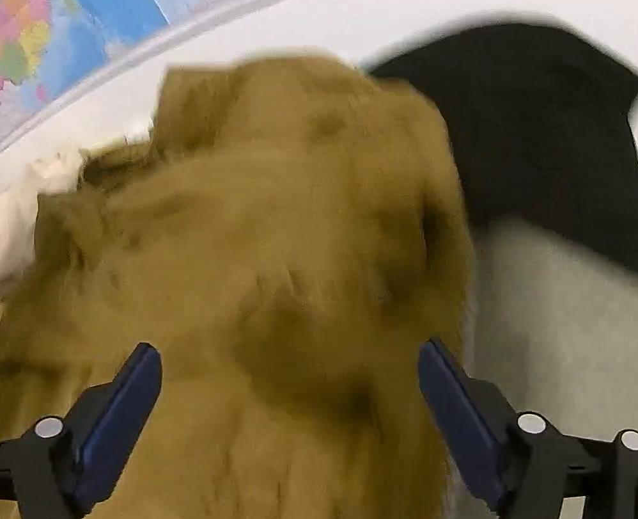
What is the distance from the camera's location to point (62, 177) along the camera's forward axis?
479 mm

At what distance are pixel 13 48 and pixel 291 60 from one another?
46.0cm

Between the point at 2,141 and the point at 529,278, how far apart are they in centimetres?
84.9

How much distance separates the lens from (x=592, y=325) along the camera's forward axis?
0.177 m

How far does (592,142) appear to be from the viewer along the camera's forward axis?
22.2 cm

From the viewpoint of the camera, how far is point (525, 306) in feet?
0.656

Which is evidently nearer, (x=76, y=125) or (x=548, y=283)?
(x=548, y=283)

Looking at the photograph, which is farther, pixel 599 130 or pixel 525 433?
pixel 599 130

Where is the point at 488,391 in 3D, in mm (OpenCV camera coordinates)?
(43, 33, 88)

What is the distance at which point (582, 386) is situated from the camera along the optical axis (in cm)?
16.2

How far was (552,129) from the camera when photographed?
0.764 feet

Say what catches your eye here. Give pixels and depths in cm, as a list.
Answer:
- black garment (543, 137): 23.2 cm

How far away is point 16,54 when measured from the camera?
1.292ft

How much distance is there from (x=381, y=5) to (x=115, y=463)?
39.8cm

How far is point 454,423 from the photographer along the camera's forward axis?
0.089m

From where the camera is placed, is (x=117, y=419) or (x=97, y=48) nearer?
(x=117, y=419)

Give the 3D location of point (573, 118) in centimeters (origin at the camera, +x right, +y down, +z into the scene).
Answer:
(19.5, -10.3, 23.6)

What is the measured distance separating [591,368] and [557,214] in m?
0.096
